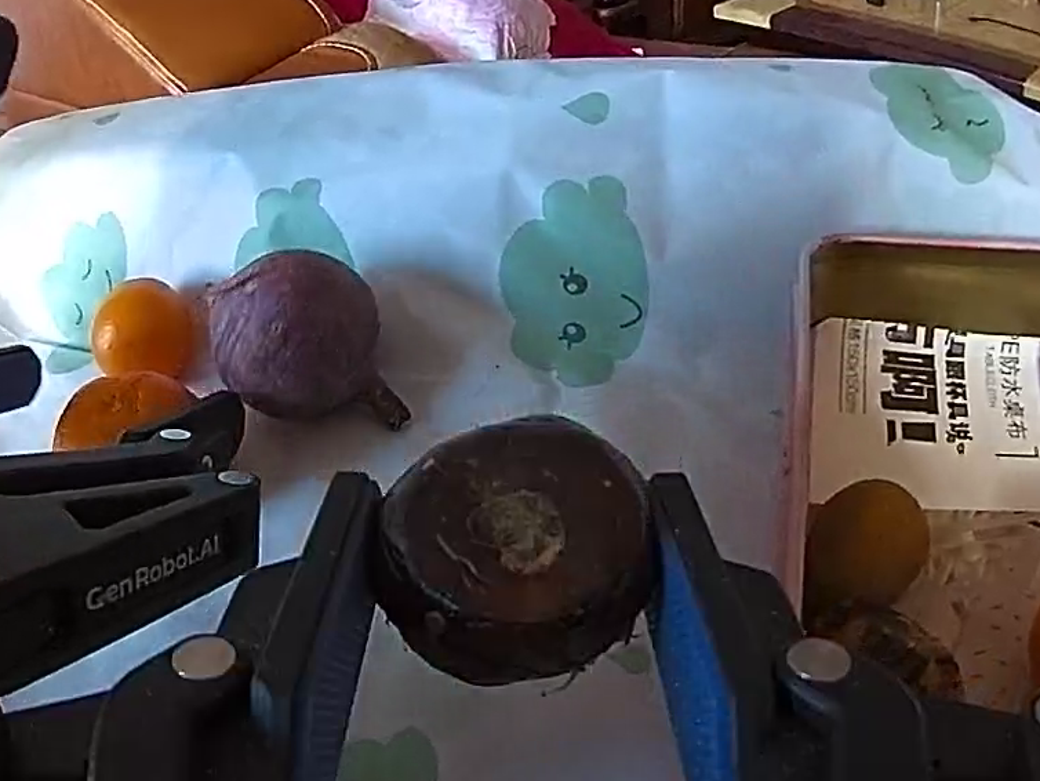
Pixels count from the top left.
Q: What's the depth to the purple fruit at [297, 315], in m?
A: It's 0.216 m away.
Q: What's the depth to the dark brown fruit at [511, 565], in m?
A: It's 0.097 m away.
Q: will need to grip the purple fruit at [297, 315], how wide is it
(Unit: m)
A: I'd say 0.046 m.
